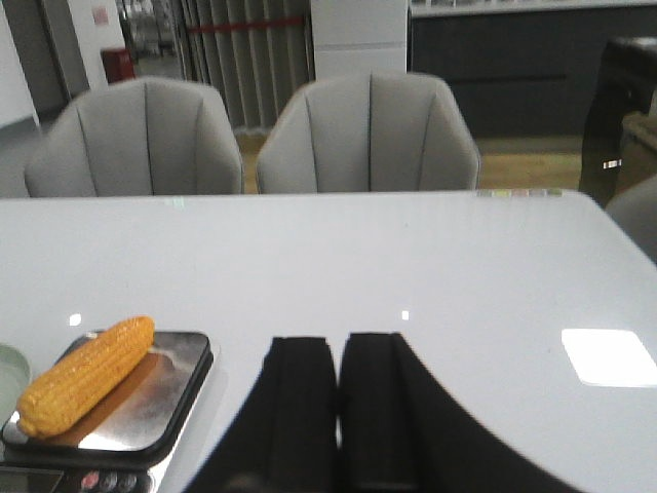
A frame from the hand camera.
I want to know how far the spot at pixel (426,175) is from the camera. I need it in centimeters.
Around 110.1 cm.
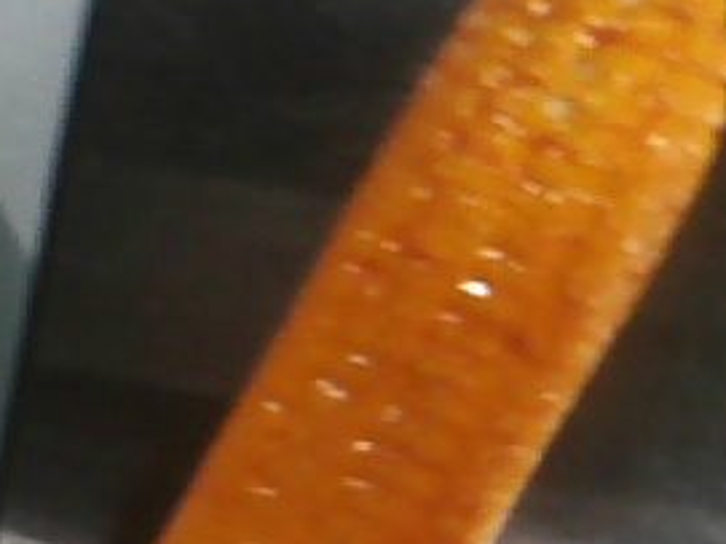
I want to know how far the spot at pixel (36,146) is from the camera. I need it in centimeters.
Around 23.4 cm.
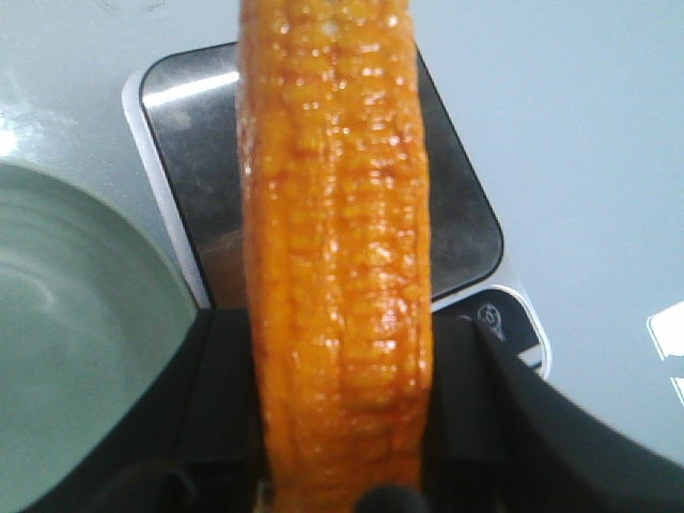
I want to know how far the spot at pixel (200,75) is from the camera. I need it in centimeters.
Around 22.9 cm.
